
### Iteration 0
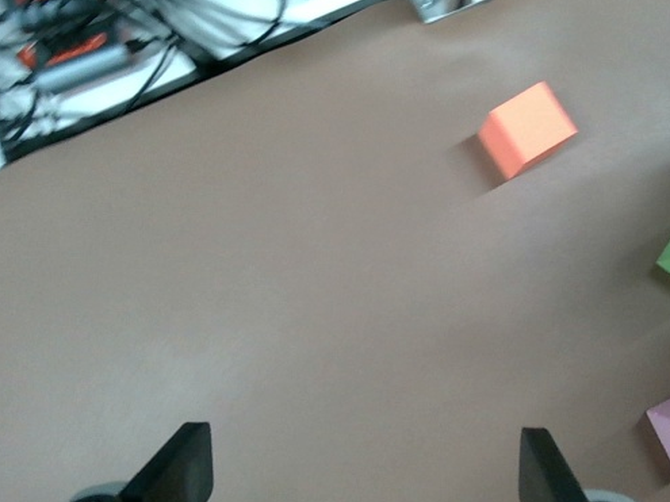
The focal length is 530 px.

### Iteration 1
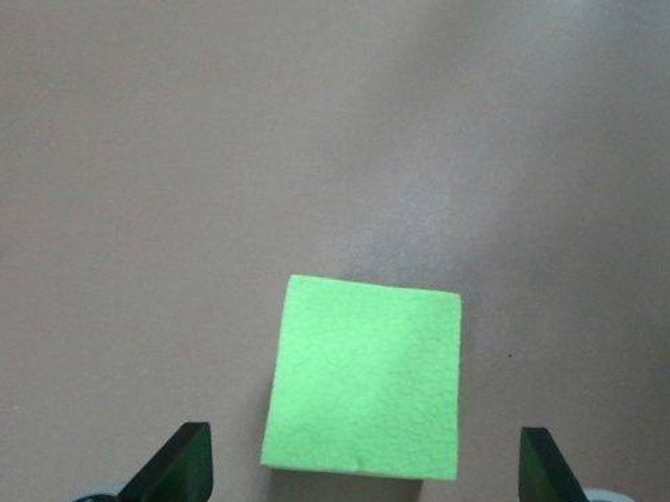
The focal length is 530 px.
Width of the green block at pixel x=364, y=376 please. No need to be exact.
Approx. 58 mm.
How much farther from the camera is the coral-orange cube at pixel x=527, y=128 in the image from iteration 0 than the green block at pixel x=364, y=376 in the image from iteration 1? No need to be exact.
328 mm.
